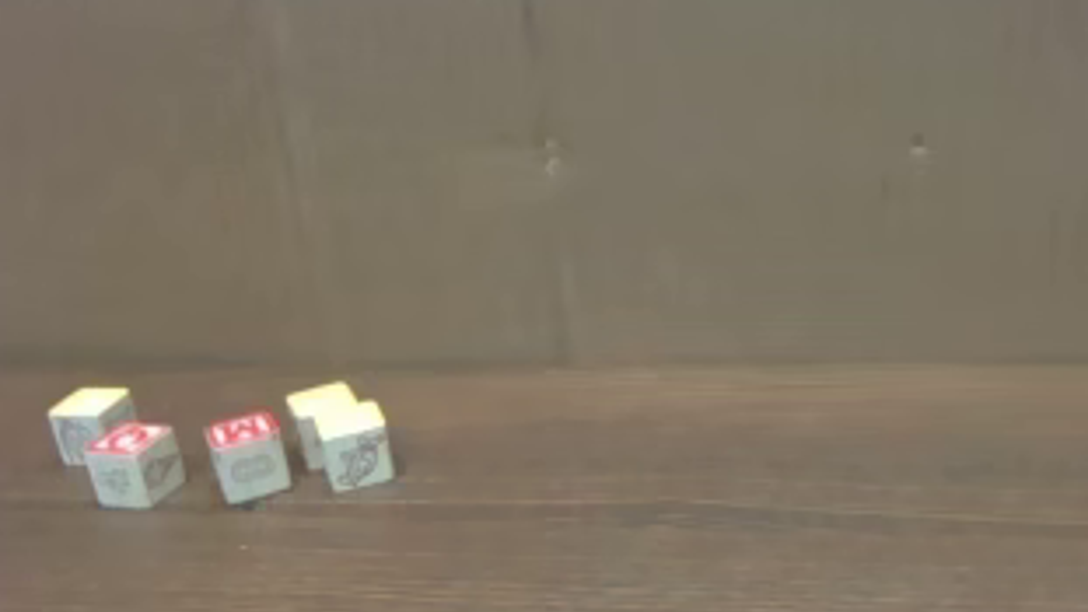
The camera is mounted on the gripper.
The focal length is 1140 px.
What does the pale block at pixel (134,459) measure across in m? Answer in JSON.
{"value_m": 0.043}

What is the distance between the camera and the pale block at pixel (134,459) in m? Answer in JSON.
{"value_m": 0.527}

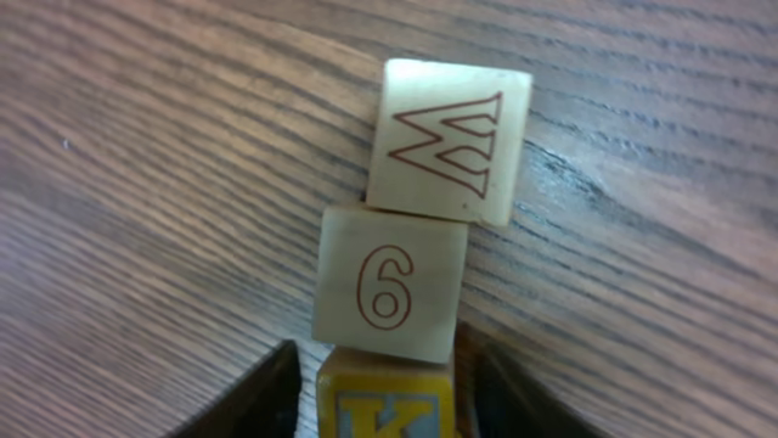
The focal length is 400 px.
What is the distance between the camera and the pale block at pixel (452,116) in m? Answer in JSON.
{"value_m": 0.077}

